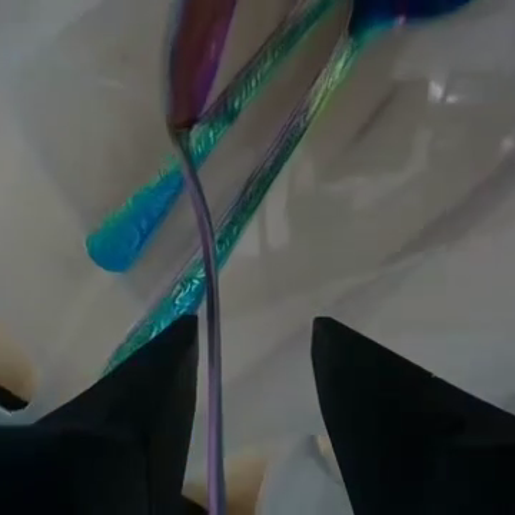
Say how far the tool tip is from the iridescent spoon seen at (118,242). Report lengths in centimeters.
It measures 8.3 cm.
